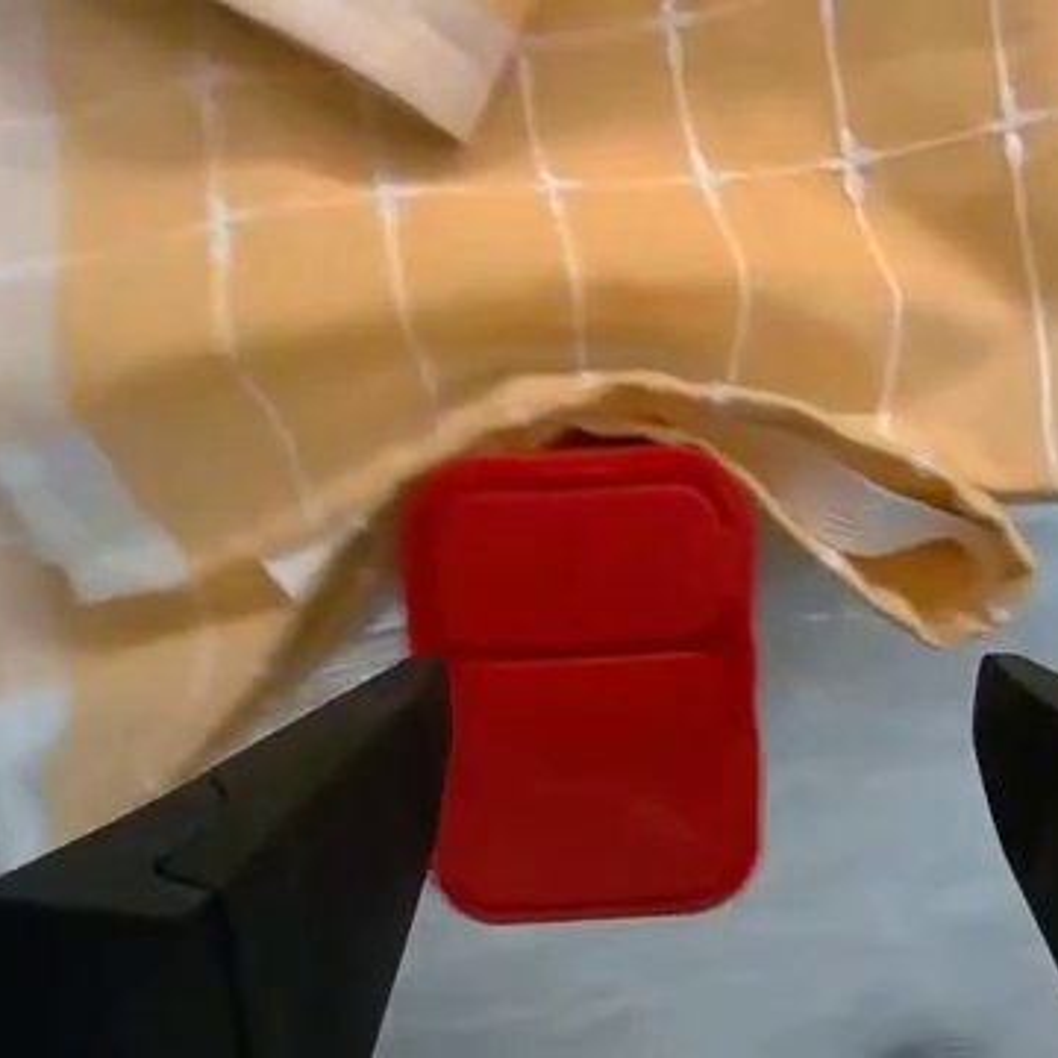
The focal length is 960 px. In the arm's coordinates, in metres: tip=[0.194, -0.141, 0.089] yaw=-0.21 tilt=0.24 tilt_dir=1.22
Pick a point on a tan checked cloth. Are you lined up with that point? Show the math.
Tan checked cloth: at (571, 265)
Going straight down, the gripper lands at: (710, 673)
Error right in the image ≈ -0.019 m
Error up in the image ≈ 0.062 m
Image right, in the arm's axes = (cos(yaw), sin(yaw)) = (cos(-0.21), sin(-0.21)) = (0.978, -0.208)
Image up, in the arm's axes = (-sin(yaw), cos(yaw)) = (0.208, 0.978)
Move = error right × image right + error up × image up = -0.019 × (0.978, -0.208) + 0.062 × (0.208, 0.978) = (-0.006, 0.065) m
Target = tip + move = (0.194, -0.141) + (-0.006, 0.065) = (0.188, -0.076) m
Length of the move = √((-0.006)² + 0.065²) = 0.065 m
Lined up (within 0.02 m)? 0.065 ≥ 0.02, so no
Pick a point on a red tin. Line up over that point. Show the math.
Red tin: at (586, 692)
Going straight down, the gripper lands at: (710, 673)
Error right in the image ≈ -0.016 m
Error up in the image ≈ -0.002 m
Image right, in the arm's axes = (cos(yaw), sin(yaw)) = (cos(-0.21), sin(-0.21)) = (0.978, -0.208)
Image up, in the arm's axes = (-sin(yaw), cos(yaw)) = (0.208, 0.978)
Move = error right × image right + error up × image up = -0.016 × (0.978, -0.208) + (-0.002) × (0.208, 0.978) = (-0.016, 0.001) m
Target = tip + move = (0.194, -0.141) + (-0.016, 0.001) = (0.178, -0.140) m
Length of the move = √((-0.016)² + 0.001²) = 0.016 m
Lined up already (within 0.02 m)? 0.016 < 0.02, so yes
